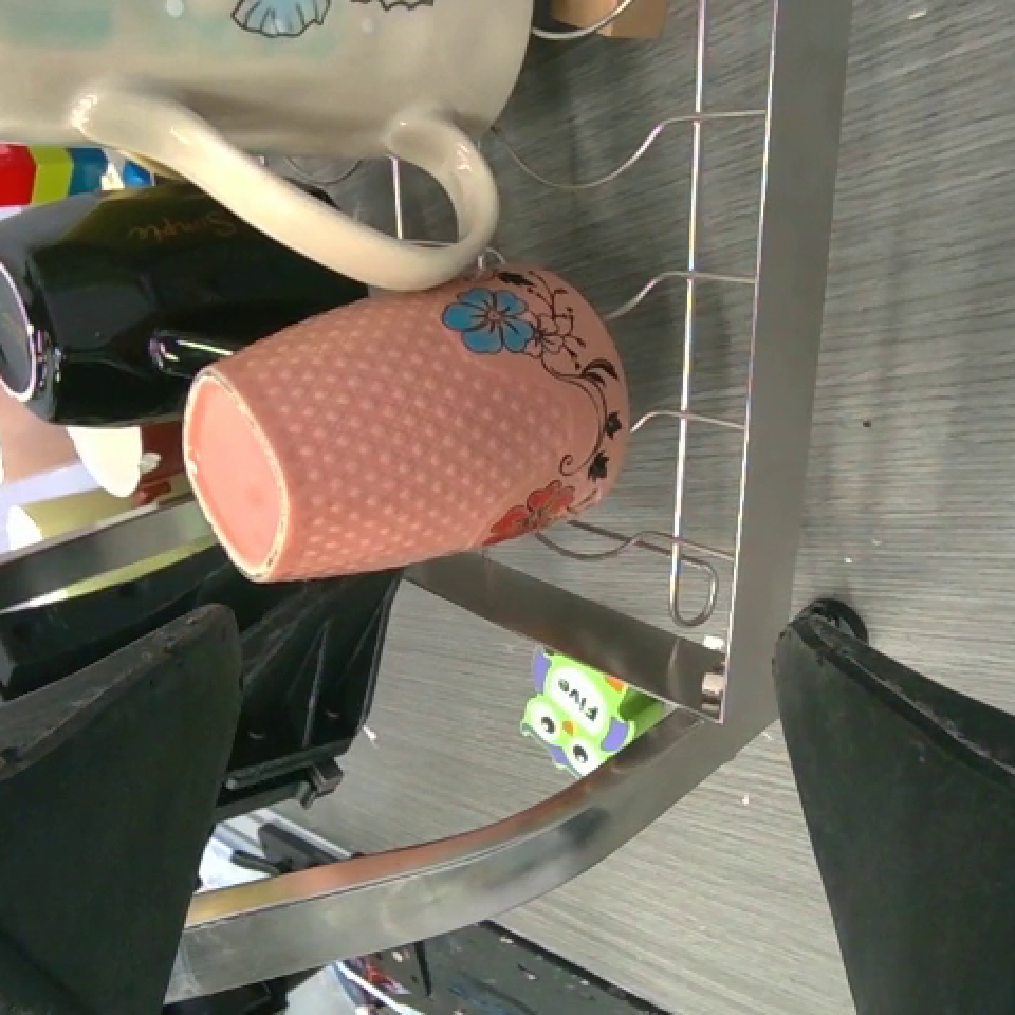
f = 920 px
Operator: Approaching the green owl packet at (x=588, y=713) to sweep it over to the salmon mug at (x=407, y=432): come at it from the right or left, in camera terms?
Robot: right
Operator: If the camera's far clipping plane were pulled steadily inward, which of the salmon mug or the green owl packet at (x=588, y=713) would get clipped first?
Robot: the green owl packet
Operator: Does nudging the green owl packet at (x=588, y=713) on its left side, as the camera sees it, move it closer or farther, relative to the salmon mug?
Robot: farther
